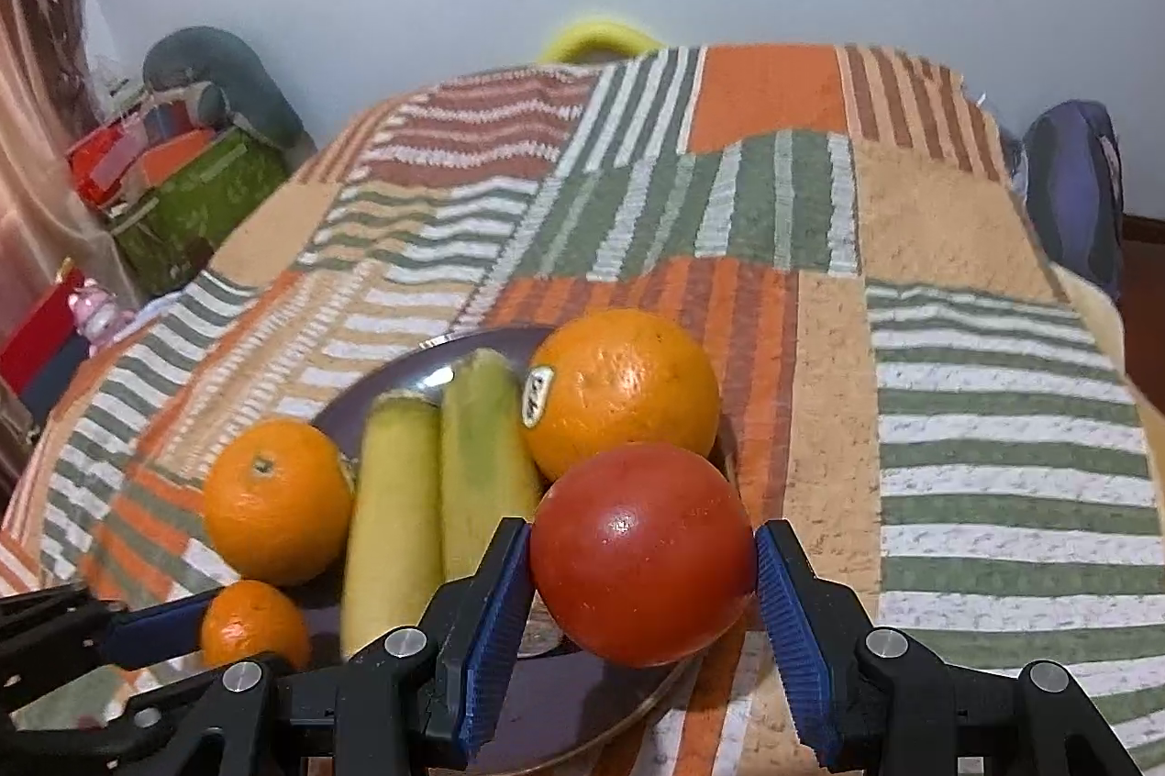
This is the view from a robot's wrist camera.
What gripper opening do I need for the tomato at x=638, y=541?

4 cm

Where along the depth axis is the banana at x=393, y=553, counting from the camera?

16 cm

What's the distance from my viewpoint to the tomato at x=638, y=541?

10 cm

